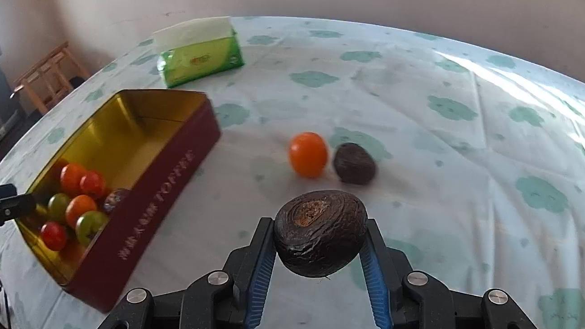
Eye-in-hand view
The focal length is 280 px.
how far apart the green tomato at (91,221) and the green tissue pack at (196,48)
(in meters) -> 0.293
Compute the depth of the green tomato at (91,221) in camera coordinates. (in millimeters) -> 177
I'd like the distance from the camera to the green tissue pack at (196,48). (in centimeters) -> 37.2
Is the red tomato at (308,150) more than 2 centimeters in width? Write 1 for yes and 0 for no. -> 1
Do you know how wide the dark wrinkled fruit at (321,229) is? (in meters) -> 0.036
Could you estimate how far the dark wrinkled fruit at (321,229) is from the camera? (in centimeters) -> 10.0
